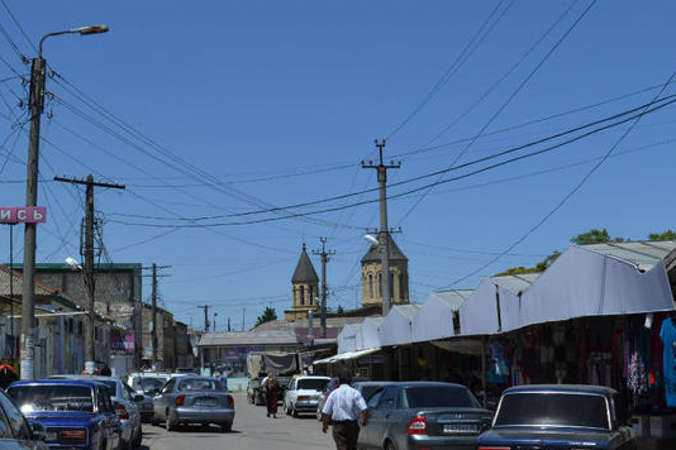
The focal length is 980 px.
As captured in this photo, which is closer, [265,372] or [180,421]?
[180,421]

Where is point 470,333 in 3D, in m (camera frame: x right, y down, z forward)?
(3.08, 2.52, 22.61)

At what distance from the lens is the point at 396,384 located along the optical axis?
58.9 ft

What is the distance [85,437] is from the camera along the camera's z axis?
1515 centimetres

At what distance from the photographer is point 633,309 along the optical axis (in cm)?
1396

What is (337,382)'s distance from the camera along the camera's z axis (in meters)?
16.7

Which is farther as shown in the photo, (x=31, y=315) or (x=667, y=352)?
(x=31, y=315)

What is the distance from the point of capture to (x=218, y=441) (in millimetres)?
25762

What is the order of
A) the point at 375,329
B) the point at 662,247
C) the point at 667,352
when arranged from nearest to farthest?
the point at 667,352
the point at 662,247
the point at 375,329

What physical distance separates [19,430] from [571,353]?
45.7 ft

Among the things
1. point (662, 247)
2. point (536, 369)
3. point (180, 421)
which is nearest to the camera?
point (662, 247)

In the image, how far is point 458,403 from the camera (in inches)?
677

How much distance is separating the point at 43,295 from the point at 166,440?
109ft

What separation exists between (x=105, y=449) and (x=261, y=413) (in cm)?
2902

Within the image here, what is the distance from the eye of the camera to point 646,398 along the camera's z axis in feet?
57.4

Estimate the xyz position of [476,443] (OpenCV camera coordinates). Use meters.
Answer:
(1.71, 2.69, 11.88)

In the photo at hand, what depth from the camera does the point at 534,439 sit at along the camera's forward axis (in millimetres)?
11513

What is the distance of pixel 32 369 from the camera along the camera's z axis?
24.5 metres

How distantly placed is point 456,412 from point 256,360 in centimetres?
5988

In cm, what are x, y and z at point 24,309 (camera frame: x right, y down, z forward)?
(-757, 205, 2408)

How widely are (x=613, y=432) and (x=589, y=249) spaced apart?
4.33m

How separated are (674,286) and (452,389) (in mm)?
4725

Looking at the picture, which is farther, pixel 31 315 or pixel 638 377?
pixel 31 315
